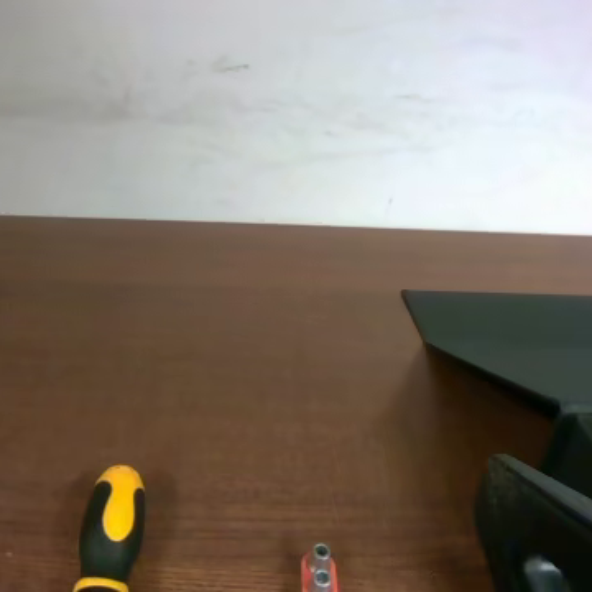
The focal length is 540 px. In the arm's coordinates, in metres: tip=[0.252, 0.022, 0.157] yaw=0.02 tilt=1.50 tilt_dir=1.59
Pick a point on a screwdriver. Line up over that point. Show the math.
Screwdriver: pixel (111, 517)
Going straight down, the gripper lands: below the image
Error right in the image ≈ -0.052 m
Error up in the image ≈ 0.097 m
Image right, in the arm's axes = (cos(yaw), sin(yaw)) = (cos(0.02), sin(0.02)) = (1.000, 0.020)
Image up, in the arm's axes = (-sin(yaw), cos(yaw)) = (-0.020, 1.000)
Move = error right · image right + error up · image up = -0.052 · (1.000, 0.020) + 0.097 · (-0.020, 1.000) = (-0.054, 0.096) m
Goal = tip + move = (0.252, 0.022) + (-0.054, 0.096) = (0.198, 0.118) m
Length of the move = √((-0.054)² + 0.096²) = 0.110 m
Lined up to begin with (within 0.02 m)? 0.110 ≥ 0.02, so no
